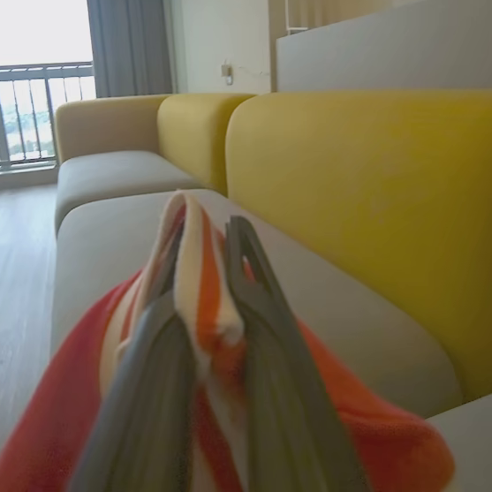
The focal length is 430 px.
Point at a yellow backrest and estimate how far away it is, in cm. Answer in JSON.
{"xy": [470, 194], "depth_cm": 62.6}
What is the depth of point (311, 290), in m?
0.770
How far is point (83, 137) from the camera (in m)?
2.739
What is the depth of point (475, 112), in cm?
65.2
